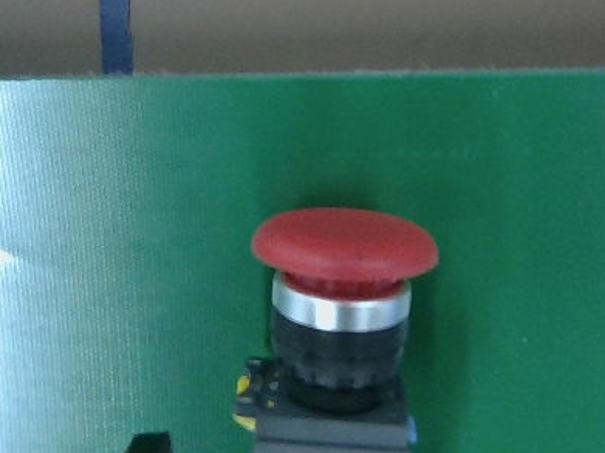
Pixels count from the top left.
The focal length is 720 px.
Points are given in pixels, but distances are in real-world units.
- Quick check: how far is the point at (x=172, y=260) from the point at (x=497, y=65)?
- Straight line: 12.6 centimetres.
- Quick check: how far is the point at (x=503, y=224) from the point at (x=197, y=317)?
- Straight line: 7.6 centimetres.
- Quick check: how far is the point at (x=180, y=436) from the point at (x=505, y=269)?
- Straight line: 8.9 centimetres.
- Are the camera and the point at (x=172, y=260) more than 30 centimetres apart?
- no
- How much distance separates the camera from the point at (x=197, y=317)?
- About 17.5 centimetres.
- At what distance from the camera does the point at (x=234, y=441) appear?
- Depth: 18.0 centimetres.
